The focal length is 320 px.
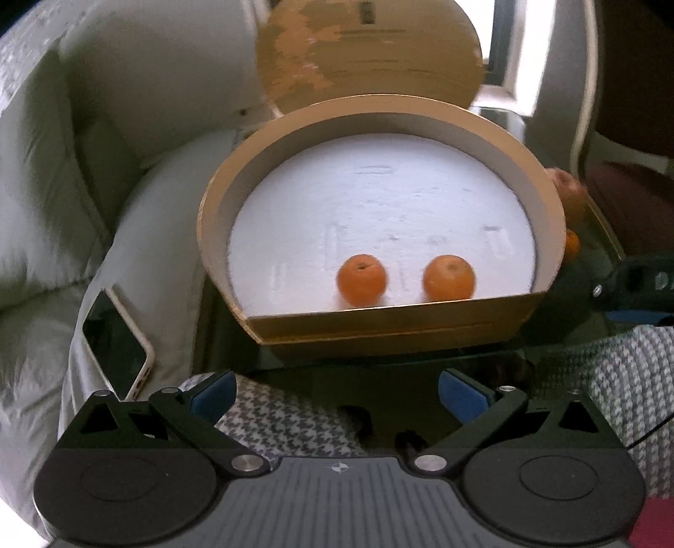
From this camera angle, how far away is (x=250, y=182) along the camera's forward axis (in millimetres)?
370

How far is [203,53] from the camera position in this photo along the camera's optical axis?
0.37 metres

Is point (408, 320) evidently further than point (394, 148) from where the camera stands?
No

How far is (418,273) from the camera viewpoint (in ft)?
0.95

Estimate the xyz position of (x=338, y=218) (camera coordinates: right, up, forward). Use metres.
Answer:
(-0.004, 0.083, 0.336)

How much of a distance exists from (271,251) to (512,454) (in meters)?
0.30

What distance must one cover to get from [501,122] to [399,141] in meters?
0.26

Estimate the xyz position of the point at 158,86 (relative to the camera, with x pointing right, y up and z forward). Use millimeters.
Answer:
(-339, 384, 405)

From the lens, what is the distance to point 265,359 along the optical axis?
30.5 centimetres

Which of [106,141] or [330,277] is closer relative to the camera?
[330,277]

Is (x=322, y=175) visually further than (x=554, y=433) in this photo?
Yes

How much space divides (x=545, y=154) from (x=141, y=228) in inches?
26.01

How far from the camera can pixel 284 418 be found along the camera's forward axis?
0.24m

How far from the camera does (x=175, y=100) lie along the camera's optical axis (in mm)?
440

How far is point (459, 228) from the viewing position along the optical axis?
31.1 cm

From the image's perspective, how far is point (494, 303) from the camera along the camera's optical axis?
20.4 centimetres

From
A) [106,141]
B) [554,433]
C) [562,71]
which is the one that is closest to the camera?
[554,433]

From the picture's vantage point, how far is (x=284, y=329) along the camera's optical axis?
0.735ft

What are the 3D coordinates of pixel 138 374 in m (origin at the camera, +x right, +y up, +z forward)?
(-0.213, -0.083, 0.269)

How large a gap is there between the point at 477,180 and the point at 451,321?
0.22 m

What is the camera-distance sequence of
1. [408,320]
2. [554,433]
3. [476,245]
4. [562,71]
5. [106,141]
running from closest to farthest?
[554,433]
[408,320]
[476,245]
[562,71]
[106,141]

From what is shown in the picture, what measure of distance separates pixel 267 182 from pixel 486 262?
0.28 metres

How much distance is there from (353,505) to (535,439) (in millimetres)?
47
